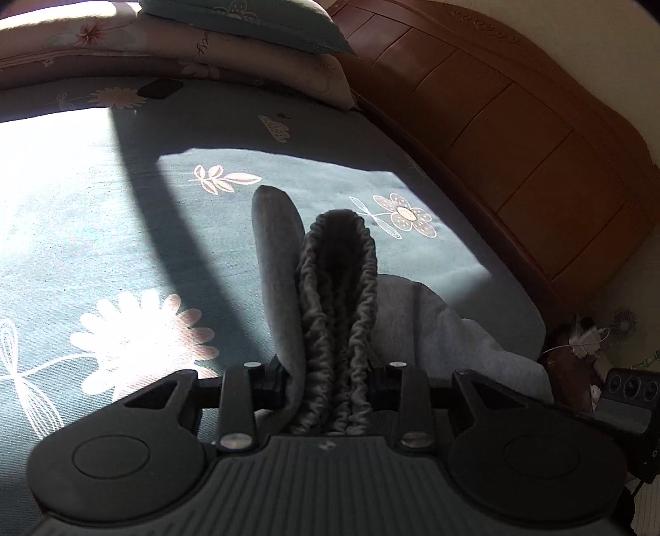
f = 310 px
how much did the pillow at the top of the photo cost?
i can't tell its price from a photo.
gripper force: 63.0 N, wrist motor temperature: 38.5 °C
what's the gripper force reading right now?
63.0 N
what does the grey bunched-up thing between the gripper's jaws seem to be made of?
it looks like soft grey fabric with a gathered, stretchy part.
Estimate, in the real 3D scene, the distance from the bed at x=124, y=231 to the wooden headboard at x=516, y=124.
98.2 cm
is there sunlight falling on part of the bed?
yes, there is
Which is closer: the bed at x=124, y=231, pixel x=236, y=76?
The bed at x=124, y=231
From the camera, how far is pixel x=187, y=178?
41.1 cm
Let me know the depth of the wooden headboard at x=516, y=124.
70.5 cm
